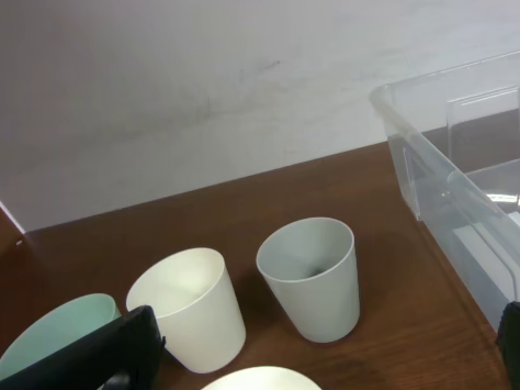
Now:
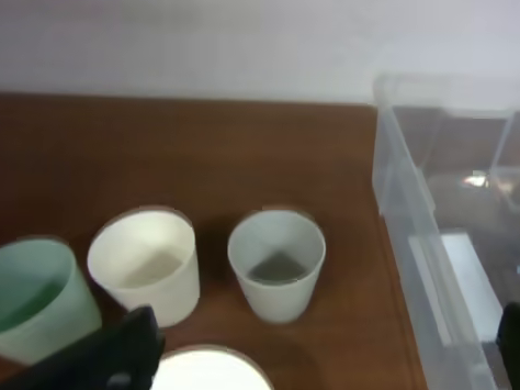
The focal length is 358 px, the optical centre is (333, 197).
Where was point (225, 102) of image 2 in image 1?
[254, 177]
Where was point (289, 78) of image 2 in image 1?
[305, 139]
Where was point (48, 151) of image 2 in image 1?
[107, 251]
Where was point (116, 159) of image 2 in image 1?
[163, 243]
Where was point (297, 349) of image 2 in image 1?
[356, 365]
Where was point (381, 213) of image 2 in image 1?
[418, 219]
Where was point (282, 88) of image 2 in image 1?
[302, 150]
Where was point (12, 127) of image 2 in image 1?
[79, 243]
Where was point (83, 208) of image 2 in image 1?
hidden
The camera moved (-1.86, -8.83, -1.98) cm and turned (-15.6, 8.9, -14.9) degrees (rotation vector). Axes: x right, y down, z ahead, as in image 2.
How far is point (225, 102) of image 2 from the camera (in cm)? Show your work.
Same point in image 1: (254, 177)
Lens distortion: small
Without the rotation = (254, 177) rotated by (15.6, -8.9, 14.9) degrees = (209, 42)
Shift in y = 42 − 102 = -60 px
Pixels from centre = 42 − 197 = -155 px
Depth = (focal length × move down − pixels from centre × move ahead) ÷ shift = (358 × (-8.83) − (-155) × (-1.98)) ÷ (-60) = (-3161.14 − 306.9) ÷ (-60) = -3468.04 ÷ (-60) = 57.8 cm
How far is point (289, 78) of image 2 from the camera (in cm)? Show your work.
Same point in image 1: (305, 139)
Lens distortion: small
Without the rotation = (305, 139) rotated by (15.6, -8.9, 14.9) degrees = (275, 16)
Shift in y = 16 − 78 = -62 px
Pixels from centre = 16 − 197 = -181 px
Depth = (focal length × move down − pixels from centre × move ahead) ÷ shift = (358 × (-8.83) − (-181) × (-1.98)) ÷ (-62) = (-3161.14 − 358.38) ÷ (-62) = -3519.52 ÷ (-62) = 56.8 cm
